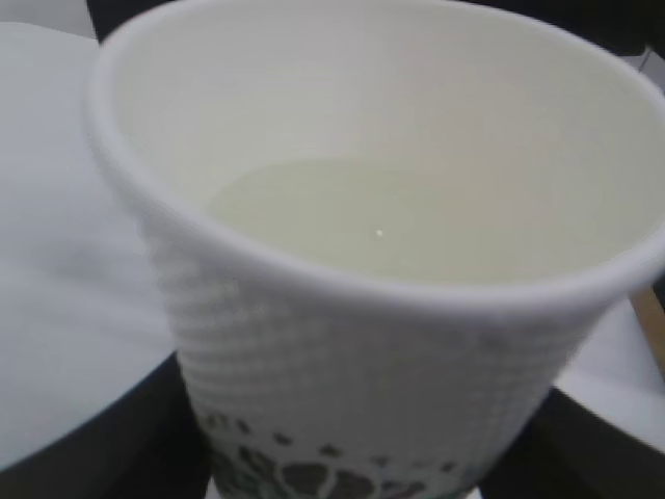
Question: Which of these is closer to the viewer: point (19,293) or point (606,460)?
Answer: point (606,460)

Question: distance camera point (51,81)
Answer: 33.3cm

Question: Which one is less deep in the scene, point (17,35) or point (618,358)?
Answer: point (618,358)

